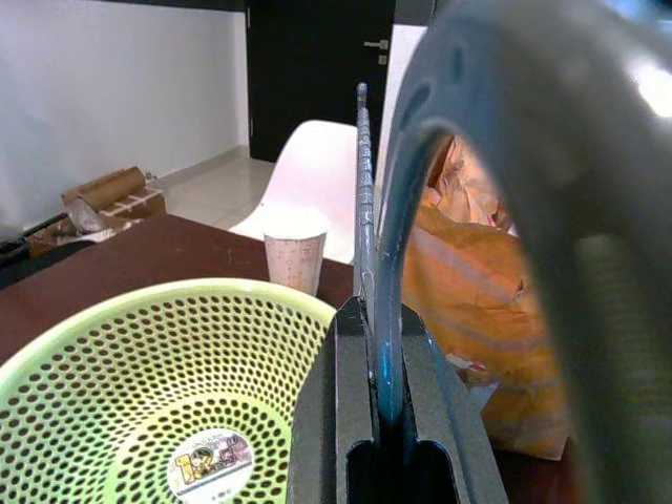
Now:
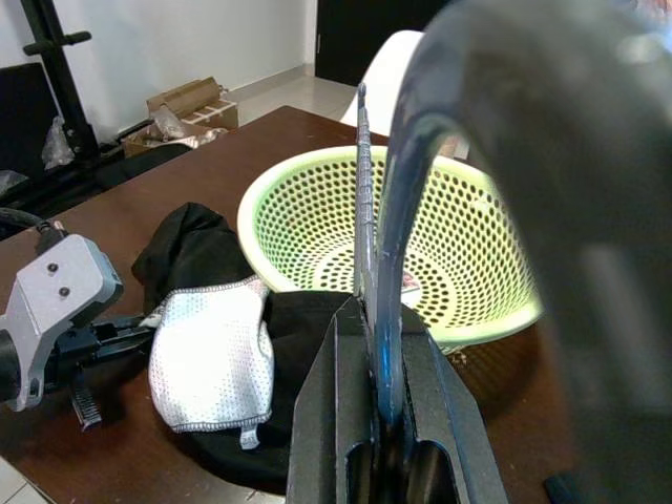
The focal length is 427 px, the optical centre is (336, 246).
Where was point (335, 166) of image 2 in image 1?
[158, 307]
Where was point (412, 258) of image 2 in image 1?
[253, 414]
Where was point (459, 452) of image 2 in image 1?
on the gripper
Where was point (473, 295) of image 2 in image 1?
hidden
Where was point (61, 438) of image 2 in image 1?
out of view
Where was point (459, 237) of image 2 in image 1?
hidden
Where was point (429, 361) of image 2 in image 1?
on the gripper
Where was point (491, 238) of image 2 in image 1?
hidden
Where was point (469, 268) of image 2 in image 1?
hidden
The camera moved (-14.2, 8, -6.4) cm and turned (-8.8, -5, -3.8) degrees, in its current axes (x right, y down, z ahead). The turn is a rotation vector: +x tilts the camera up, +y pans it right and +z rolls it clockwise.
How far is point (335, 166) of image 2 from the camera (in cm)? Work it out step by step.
In image 1: (158, 307)
Lens distortion: small
Corrected for the turn = (158, 307) rotated by (8.8, 5, 3.8) degrees = (200, 230)
Parallax in x = 200 - 335 = -135 px
Pixels from centre = 200 - 336 = -136 px
Depth = (focal length * move right - pixels from centre * move ahead) / parallax = (427 * (-14.2) - (-136) * (-6.4)) / (-135) = (-6063.4 - 870.4) / (-135) = -6933.8 / (-135) = 51.4 cm
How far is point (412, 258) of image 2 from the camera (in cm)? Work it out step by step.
In image 1: (253, 414)
Lens distortion: small
Corrected for the turn = (253, 414) rotated by (8.8, 5, 3.8) degrees = (286, 336)
Parallax in x = 286 - 412 = -126 px
Pixels from centre = 286 - 336 = -50 px
Depth = (focal length * move right - pixels from centre * move ahead) / parallax = (427 * (-14.2) - (-50) * (-6.4)) / (-126) = (-6063.4 - 320) / (-126) = -6383.4 / (-126) = 50.7 cm
